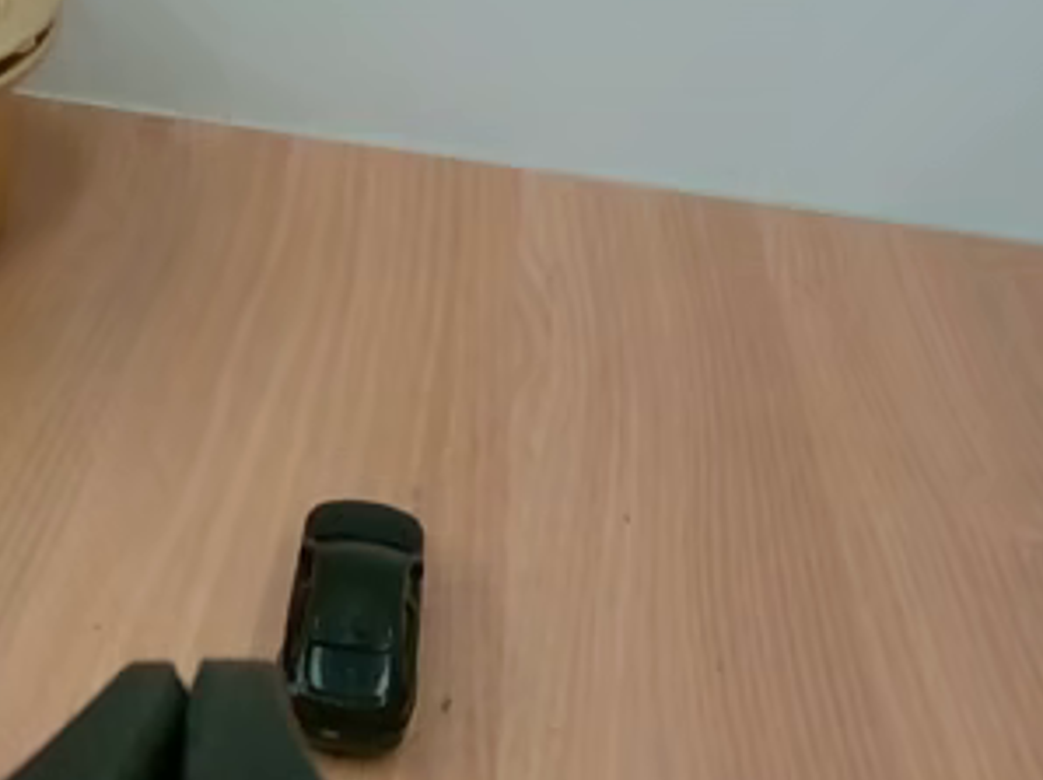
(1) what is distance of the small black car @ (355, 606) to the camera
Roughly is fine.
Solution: 0.27 m
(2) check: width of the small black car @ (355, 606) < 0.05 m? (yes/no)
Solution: yes
